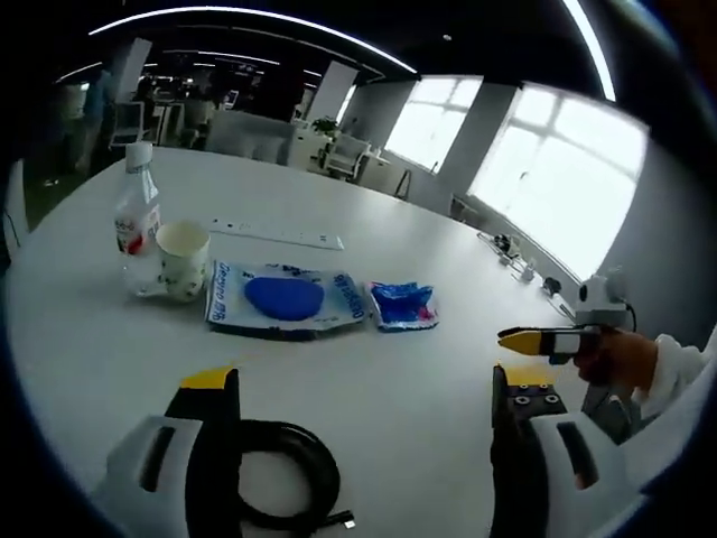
Say which is nearer to the lens: the point at (524, 219) or the table at (371, 391).

the table at (371, 391)

Say which is nearer to the lens: the point at (528, 216) or the point at (493, 259).

the point at (493, 259)

Say which is nearer to the lens: the point at (235, 270) or the point at (203, 323).

the point at (203, 323)

Say which is nearer to the lens: the point at (487, 187) or the point at (342, 341).

the point at (342, 341)

How far is it from the point at (528, 216) over to the table at (371, 391) (mm)? No need to be exact.

about 2425 millimeters

Between the point at (487, 187) and the point at (524, 219), how far is it (mm)? No need to be exact.

about 602 millimeters

Checking: how far is the point at (493, 259) from the point at (342, 341) (mm)? No need to be exact.

about 1001 millimeters

